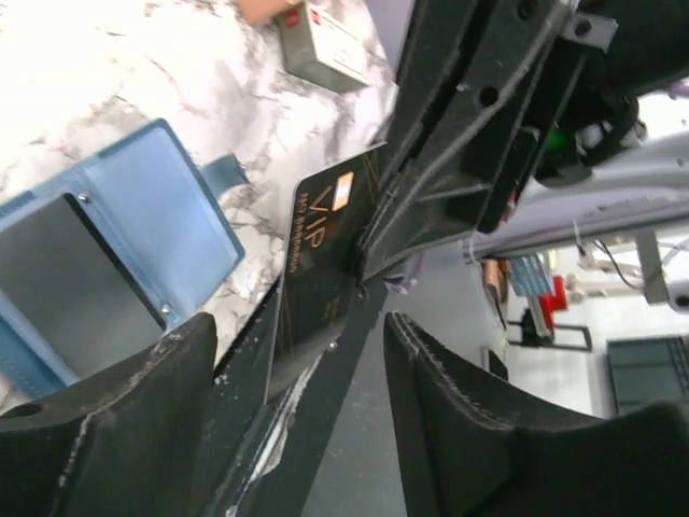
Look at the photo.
The point at (9, 333) sits 18.3 cm from the camera.
In camera coordinates, the black card at pixel (315, 259) has a depth of 14.8 cm.
From the lens, the card holder at pixel (132, 198) is about 24.4 cm away.
The distance from the camera to the point at (444, 413) comes out to 8.1 cm.
From where the picture was taken, the grey card at pixel (62, 275) is about 20.3 cm away.
In this photo, of the point at (662, 107) and the point at (515, 182), the one closer to the camera is the point at (515, 182).
Between the point at (350, 94) and the point at (207, 445), the one lying at greater depth is the point at (350, 94).
